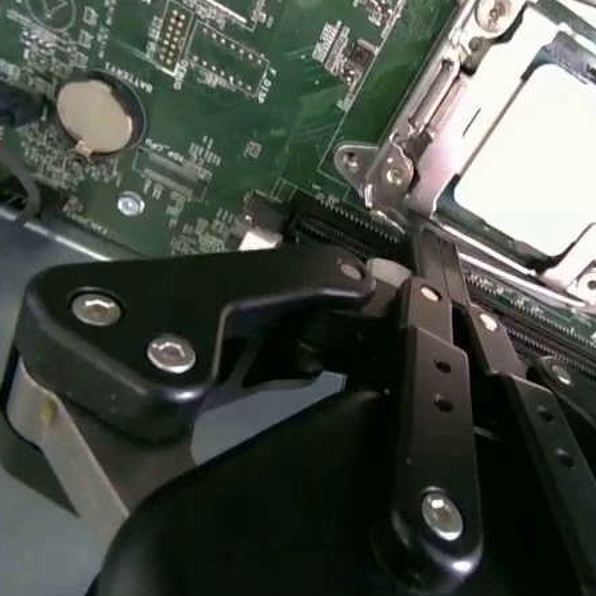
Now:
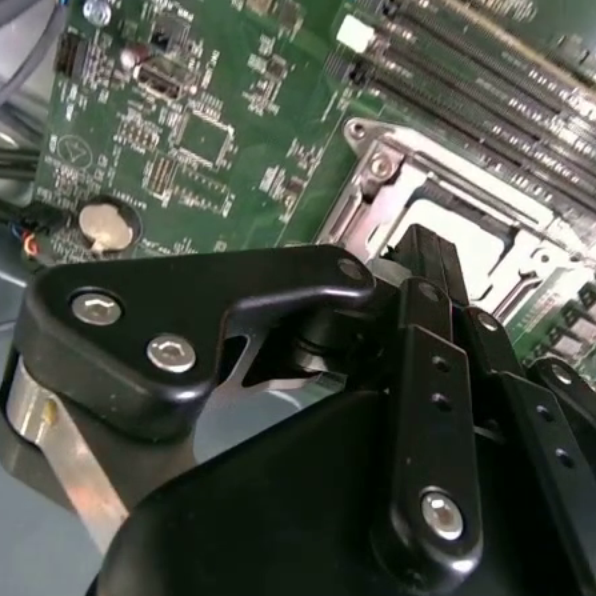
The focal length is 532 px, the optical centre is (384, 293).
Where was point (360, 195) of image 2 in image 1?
[458, 61]
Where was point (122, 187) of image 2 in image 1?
[117, 58]
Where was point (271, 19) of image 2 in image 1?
out of view
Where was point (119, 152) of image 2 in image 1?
[113, 2]
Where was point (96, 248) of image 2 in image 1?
[82, 150]
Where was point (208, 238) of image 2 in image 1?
[236, 136]
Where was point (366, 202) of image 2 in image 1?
[465, 72]
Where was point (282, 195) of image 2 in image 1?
[342, 69]
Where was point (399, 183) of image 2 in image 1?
[516, 41]
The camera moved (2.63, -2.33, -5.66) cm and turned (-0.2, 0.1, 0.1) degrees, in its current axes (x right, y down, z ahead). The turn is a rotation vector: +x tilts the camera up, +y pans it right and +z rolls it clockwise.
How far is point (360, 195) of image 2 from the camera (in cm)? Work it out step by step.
Match in image 1: (458, 61)
Lens distortion: small
Without the rotation = (458, 61) rotated by (0.2, -0.1, -0.1) degrees = (457, 59)
Disparity in y = 59 - 195 = -136 px
Pixels from centre = 59 - 293 = -234 px
Depth = (focal length * move down - pixels from centre * move ahead) / disparity = (532 * (-2.33) - (-234) * (-5.66)) / (-136) = (-1239.56 - 1324.44) / (-136) = -2564 / (-136) = 18.9 cm
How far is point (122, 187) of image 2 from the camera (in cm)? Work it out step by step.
Match in image 1: (117, 58)
Lens distortion: small
Without the rotation = (117, 58) rotated by (0.2, -0.1, -0.1) degrees = (115, 56)
Disparity in y = 56 - 187 = -131 px
Pixels from centre = 56 - 293 = -237 px
Depth = (focal length * move down - pixels from centre * move ahead) / disparity = (532 * (-2.33) - (-237) * (-5.66)) / (-131) = (-1239.56 - 1341.42) / (-131) = -2580.98 / (-131) = 19.7 cm
